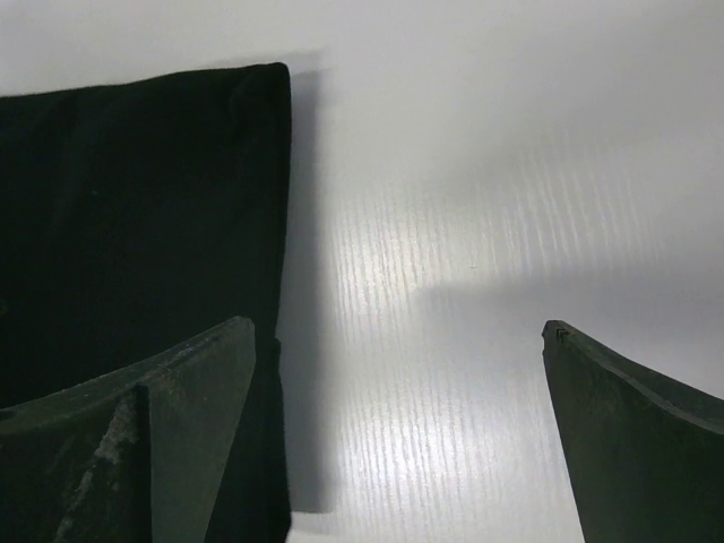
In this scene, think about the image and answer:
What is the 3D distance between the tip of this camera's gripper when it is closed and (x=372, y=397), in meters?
0.094

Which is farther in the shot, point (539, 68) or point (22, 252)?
point (22, 252)

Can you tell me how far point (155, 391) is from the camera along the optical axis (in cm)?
9.9

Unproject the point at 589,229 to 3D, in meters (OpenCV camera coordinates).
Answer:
(0.092, -0.017, 0.190)

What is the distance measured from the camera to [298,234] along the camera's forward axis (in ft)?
0.804

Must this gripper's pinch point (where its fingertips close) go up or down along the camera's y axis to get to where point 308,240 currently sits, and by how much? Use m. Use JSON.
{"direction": "up", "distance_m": 0.033}

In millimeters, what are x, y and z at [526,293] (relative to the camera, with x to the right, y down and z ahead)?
(70, 9, 201)

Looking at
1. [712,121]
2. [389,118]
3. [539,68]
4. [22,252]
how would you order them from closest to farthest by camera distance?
[712,121] < [539,68] < [389,118] < [22,252]

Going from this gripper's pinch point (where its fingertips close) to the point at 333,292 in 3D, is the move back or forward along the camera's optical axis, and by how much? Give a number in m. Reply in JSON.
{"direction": "forward", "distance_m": 0.090}

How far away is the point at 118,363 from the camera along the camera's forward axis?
0.963ft

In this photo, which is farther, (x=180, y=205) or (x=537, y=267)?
(x=180, y=205)

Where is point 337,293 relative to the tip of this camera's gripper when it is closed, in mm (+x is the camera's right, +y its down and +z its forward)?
(-22, -8, 89)

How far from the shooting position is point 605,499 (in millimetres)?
95

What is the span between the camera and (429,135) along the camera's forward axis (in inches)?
8.48

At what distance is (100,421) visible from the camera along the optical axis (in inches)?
3.27

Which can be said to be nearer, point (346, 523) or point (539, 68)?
point (539, 68)

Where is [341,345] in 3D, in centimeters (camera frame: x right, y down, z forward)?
(-0.9, 3.5, 23.9)

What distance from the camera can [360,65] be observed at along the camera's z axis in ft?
0.746

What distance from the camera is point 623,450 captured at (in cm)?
8.7

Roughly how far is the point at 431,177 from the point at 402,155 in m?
0.017

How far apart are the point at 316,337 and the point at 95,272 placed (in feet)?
0.464

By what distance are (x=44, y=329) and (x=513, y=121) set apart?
0.291 meters

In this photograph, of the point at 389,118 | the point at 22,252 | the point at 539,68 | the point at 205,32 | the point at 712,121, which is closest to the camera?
the point at 712,121

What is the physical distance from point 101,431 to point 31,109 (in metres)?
0.303

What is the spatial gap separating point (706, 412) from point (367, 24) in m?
0.211

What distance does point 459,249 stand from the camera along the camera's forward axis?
21.2 centimetres

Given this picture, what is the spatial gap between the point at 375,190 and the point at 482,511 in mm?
153
